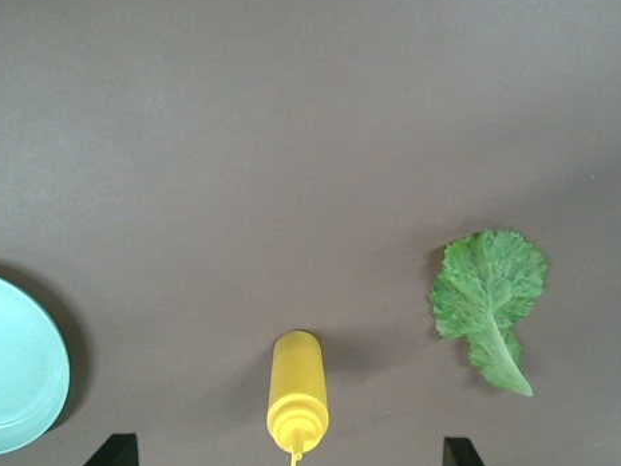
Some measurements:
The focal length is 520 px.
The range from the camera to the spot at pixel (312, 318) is 52 centimeters.
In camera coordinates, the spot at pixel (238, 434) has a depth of 54 centimeters.
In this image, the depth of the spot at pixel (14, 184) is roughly 49 centimeters.
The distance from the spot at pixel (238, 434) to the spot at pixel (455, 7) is 47 centimeters.
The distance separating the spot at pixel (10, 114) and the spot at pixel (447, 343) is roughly 47 centimeters.
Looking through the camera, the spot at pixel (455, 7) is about 46 centimeters away.
